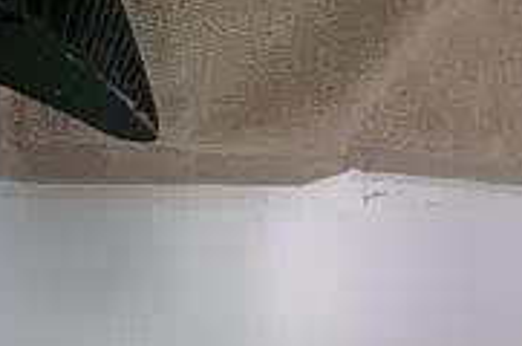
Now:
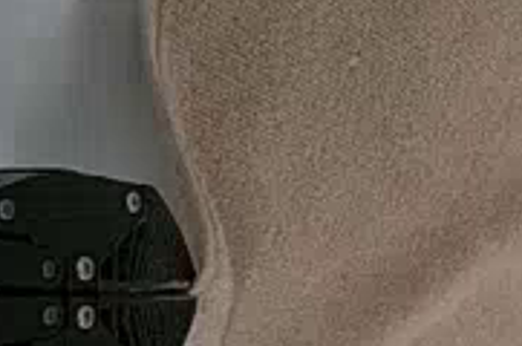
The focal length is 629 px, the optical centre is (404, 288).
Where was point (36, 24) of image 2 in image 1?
out of view
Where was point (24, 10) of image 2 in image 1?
out of view
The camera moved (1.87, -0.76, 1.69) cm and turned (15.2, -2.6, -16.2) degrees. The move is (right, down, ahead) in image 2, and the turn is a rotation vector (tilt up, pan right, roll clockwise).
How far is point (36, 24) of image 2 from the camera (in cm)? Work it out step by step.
In image 1: out of view, so can't triangulate
Depth by eye ≈ 19.4 cm
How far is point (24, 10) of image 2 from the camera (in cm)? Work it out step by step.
In image 1: out of view, so can't triangulate
Depth by eye ≈ 19.1 cm
